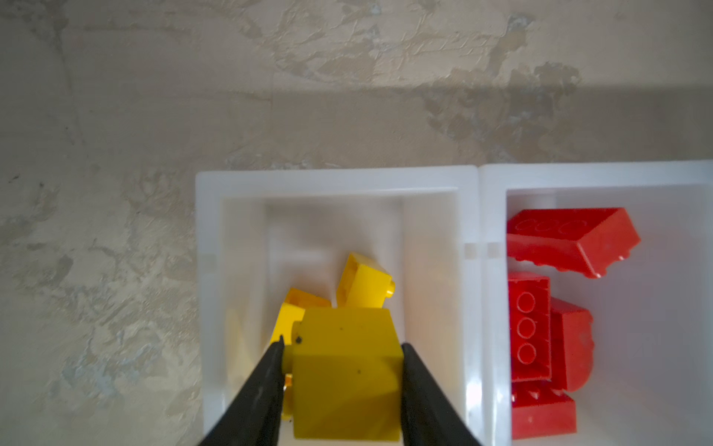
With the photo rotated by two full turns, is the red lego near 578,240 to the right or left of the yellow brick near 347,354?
right
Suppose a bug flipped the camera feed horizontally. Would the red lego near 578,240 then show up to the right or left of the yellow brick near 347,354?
left
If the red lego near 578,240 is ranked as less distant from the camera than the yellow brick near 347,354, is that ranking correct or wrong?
wrong
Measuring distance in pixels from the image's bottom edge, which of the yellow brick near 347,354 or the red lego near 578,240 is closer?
the yellow brick
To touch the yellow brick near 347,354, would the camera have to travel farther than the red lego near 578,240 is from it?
no
